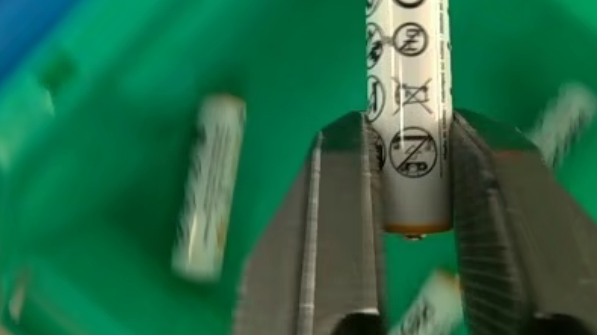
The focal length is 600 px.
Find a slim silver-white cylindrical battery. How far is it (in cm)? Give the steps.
Location: (408, 85)
Edges: (367, 85), (450, 84)
Span in the image = √((450 − 367)² + (85 − 84)²) = 83 px
Physical span ≈ 1.3 cm
Depth = focal length × physical span ÷ span in the image = 600 × 1.3 ÷ 83 = 9.4 cm
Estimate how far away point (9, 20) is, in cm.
11.2
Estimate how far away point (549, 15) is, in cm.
19.9
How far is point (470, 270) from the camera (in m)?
0.07
